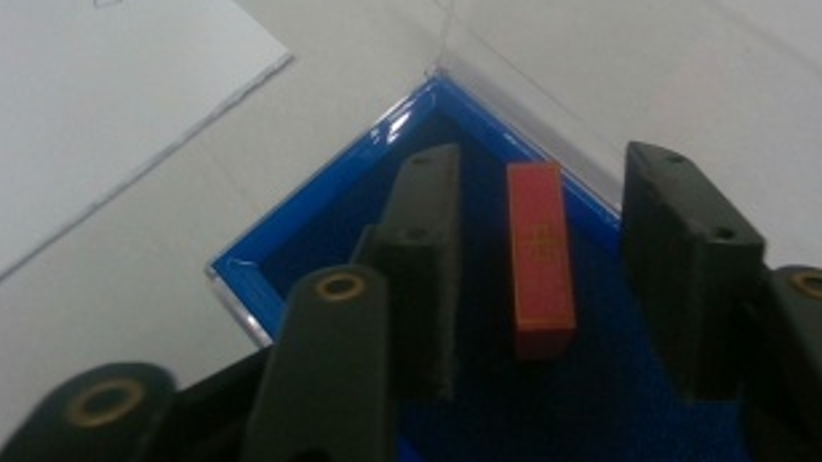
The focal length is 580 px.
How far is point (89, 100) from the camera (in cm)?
19.2
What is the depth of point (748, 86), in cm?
18.7
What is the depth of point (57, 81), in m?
0.196
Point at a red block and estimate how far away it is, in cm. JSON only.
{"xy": [540, 255], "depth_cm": 9.8}
